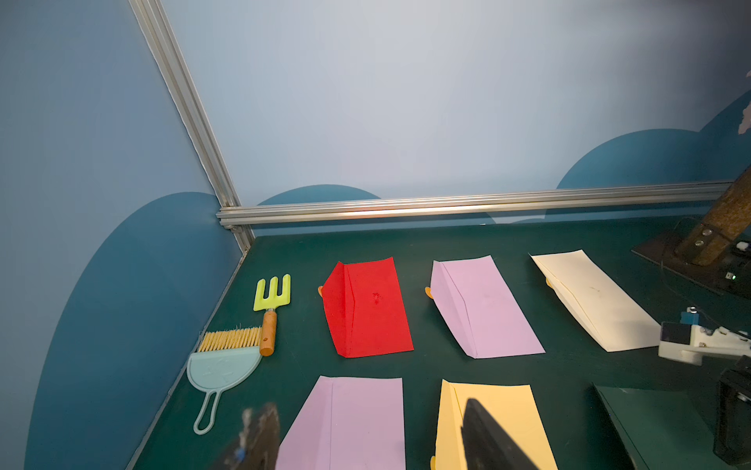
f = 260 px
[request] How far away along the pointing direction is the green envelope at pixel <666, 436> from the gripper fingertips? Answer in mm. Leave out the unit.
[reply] 125
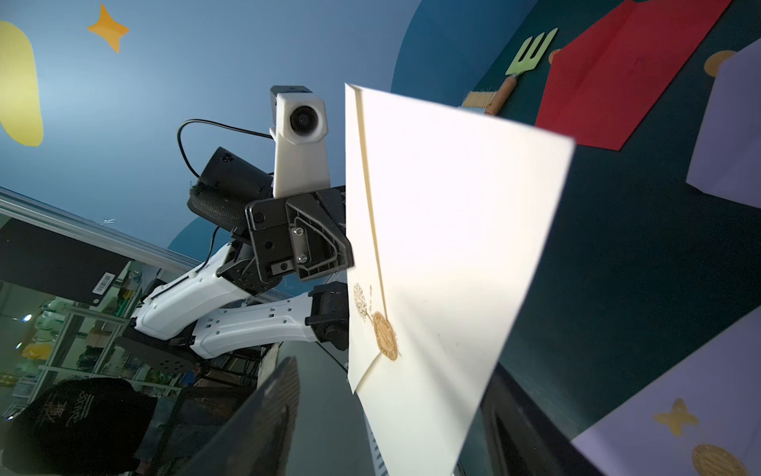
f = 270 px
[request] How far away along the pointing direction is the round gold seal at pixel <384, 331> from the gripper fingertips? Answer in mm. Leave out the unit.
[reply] 39
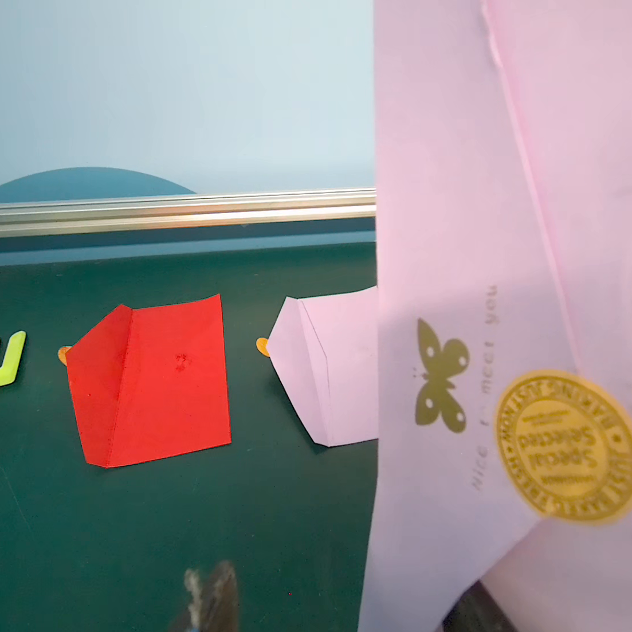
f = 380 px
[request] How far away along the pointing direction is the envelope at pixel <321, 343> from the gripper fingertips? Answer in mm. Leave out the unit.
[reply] 334
